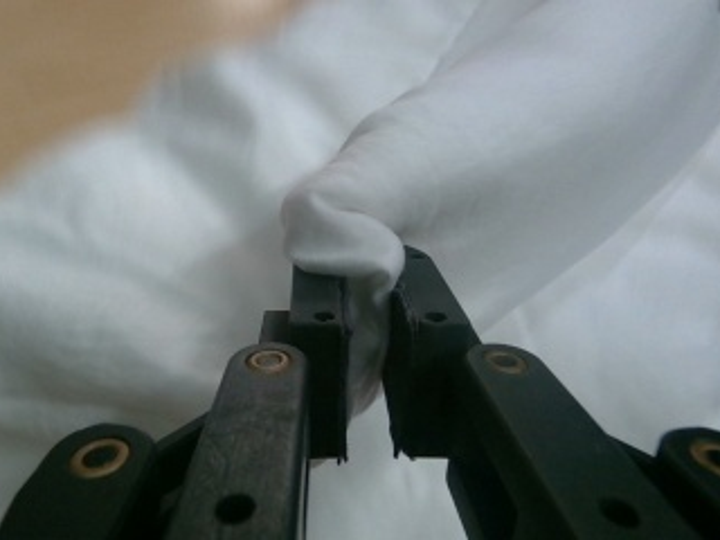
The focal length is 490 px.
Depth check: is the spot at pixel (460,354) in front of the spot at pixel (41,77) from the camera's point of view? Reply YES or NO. YES
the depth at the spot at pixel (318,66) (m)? 0.236m
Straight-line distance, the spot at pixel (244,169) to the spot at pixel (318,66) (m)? 0.076m
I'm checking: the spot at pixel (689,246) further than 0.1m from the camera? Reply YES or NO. YES
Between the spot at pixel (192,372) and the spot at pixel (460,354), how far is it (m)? 0.095m
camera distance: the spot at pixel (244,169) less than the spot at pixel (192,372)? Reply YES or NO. NO
